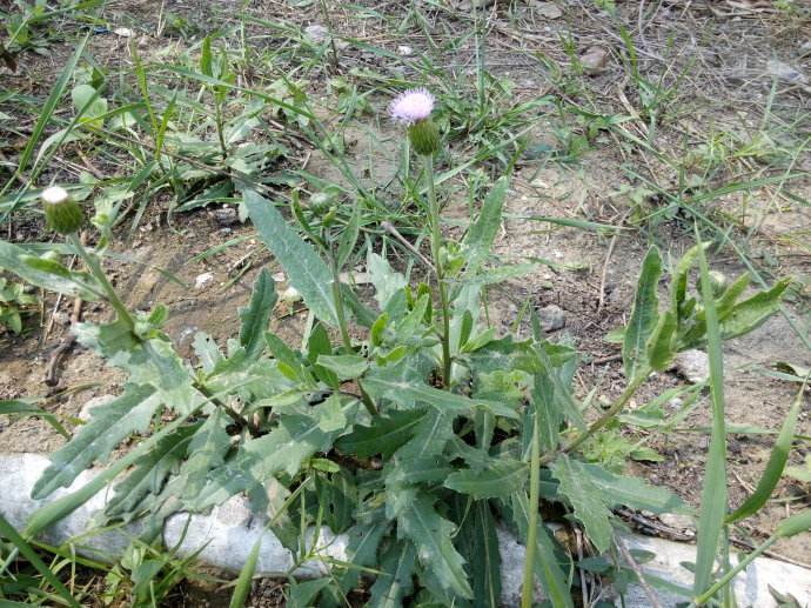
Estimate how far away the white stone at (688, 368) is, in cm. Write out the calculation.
Edges: (673, 366), (708, 366)
Actual span ≈ 2.8 cm
Span in the image = 708 − 673 = 35 px
Focal length ≈ 780 px
Depth = focal length × actual span / span in the image = 780 × 2.8 / 35 = 62.4 cm
